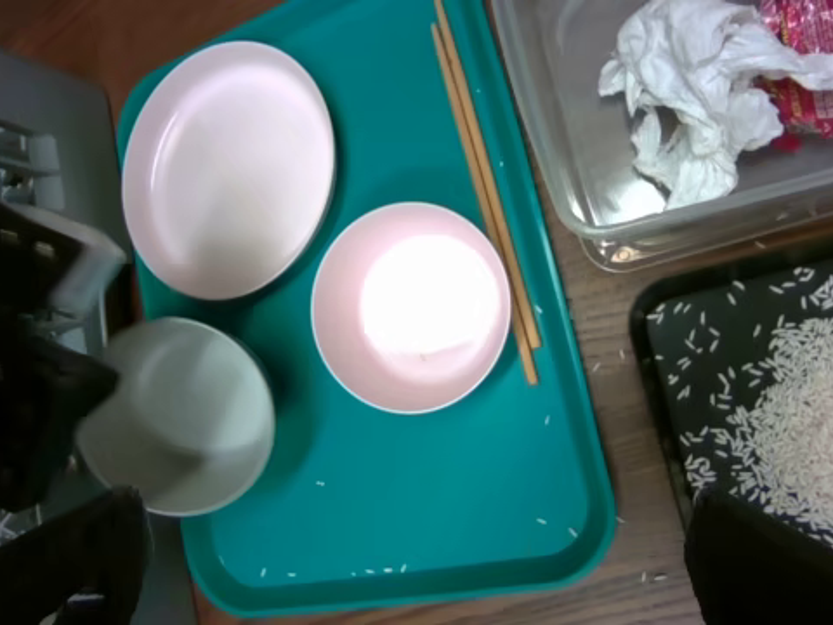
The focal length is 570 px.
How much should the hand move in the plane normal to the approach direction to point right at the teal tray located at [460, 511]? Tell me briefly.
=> You'd move 1.1 inches to the right and 7.5 inches down.
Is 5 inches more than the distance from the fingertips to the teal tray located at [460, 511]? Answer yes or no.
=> No.
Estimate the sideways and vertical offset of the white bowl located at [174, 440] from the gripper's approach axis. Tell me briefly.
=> Shift 6.8 inches to the left and 7.1 inches down.
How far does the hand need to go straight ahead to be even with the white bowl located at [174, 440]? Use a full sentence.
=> Only counting the approach direction, the white bowl located at [174, 440] is forward of the fingertip plane by 10.0 inches.
